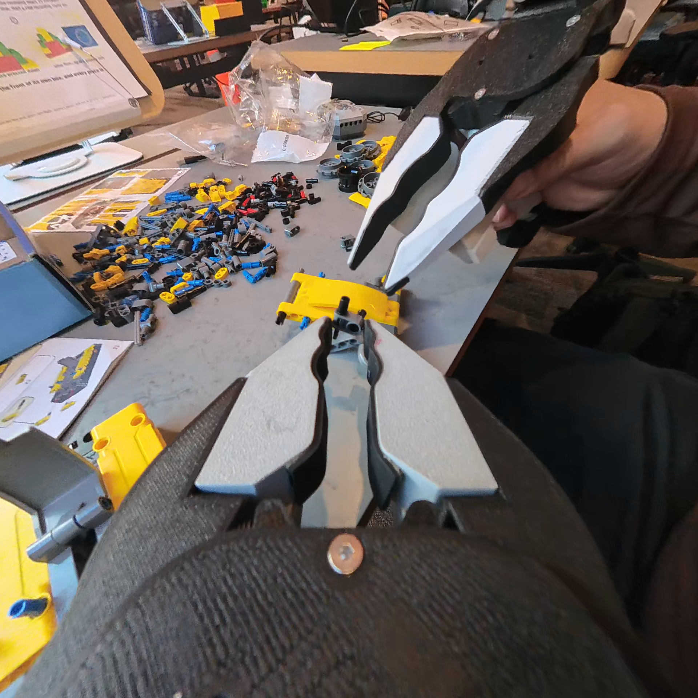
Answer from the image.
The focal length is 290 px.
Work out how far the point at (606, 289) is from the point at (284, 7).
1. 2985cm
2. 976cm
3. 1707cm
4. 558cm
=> 4
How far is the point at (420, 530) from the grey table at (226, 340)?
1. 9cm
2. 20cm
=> 2
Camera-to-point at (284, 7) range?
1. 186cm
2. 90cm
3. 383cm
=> 3
